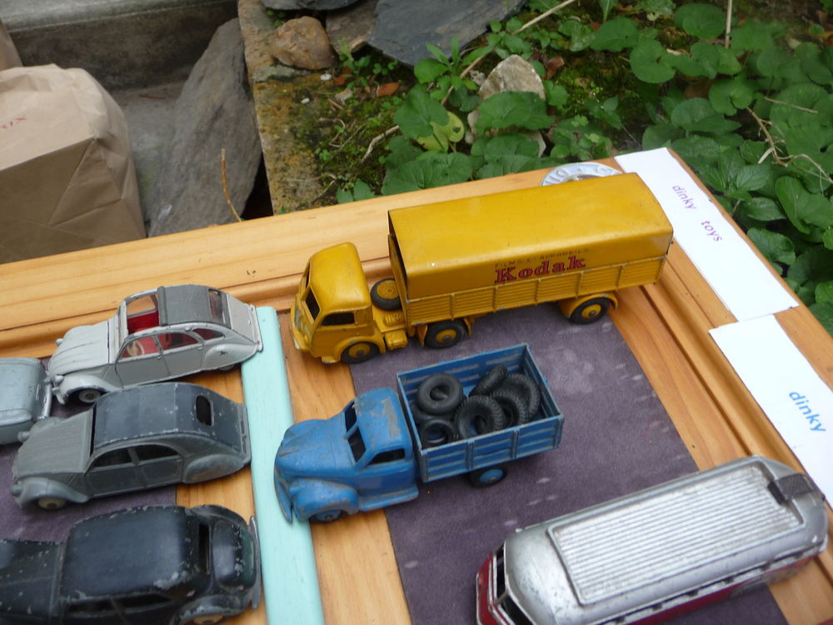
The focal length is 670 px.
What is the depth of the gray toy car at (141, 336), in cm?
28.7
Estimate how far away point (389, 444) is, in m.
0.240
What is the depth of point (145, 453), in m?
0.240
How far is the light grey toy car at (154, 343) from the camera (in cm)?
28.7
